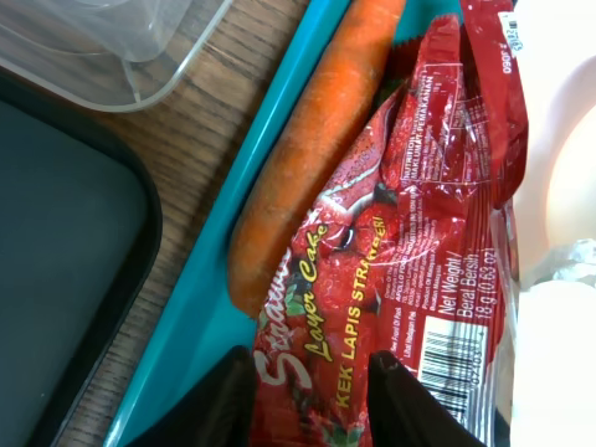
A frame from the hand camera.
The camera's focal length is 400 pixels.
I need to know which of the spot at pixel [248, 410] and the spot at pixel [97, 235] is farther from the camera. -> the spot at pixel [97, 235]
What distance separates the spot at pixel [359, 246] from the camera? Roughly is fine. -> 12 cm
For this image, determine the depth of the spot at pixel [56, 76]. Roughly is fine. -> 12 cm
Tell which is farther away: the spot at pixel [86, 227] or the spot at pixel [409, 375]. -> the spot at pixel [86, 227]
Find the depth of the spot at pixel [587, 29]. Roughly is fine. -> 15 cm
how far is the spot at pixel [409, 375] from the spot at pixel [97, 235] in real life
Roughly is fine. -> 11 cm
